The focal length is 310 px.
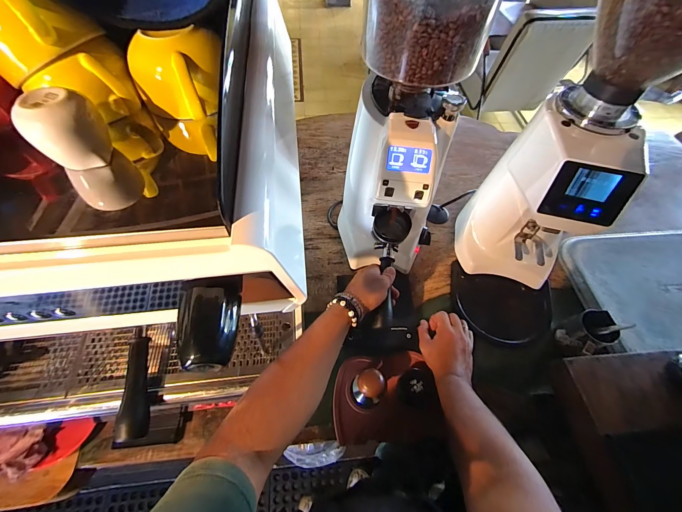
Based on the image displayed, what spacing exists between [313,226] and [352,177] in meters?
0.205

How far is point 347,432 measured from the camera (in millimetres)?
538

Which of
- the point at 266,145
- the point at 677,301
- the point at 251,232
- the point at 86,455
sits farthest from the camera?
the point at 677,301

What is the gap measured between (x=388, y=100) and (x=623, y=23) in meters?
0.295

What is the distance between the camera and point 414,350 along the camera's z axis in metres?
0.603

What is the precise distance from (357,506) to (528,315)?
20.17 inches

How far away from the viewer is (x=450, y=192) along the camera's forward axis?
837 mm

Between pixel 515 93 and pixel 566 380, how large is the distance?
2252 mm

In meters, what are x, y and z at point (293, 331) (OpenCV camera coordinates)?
(-0.077, 0.123, 0.499)

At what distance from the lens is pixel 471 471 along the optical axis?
14.30 inches

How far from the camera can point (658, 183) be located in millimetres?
880

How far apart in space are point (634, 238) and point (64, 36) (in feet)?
3.475

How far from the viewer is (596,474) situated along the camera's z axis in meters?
0.474

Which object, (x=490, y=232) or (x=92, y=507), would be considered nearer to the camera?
(x=490, y=232)

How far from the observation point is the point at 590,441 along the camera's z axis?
0.482m

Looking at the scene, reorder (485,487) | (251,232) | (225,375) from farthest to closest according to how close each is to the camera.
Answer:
(225,375)
(485,487)
(251,232)

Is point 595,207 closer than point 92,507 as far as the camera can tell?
Yes

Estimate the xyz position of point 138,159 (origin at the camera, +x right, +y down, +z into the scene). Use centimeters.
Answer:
(-22.5, -10.7, 34.1)

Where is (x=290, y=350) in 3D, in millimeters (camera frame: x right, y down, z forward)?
(-70, 131, 427)

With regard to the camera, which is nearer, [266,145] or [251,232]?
[251,232]

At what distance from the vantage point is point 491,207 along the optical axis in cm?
63.8

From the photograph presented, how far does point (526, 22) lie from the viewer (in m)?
1.680

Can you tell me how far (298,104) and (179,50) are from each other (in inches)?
94.69
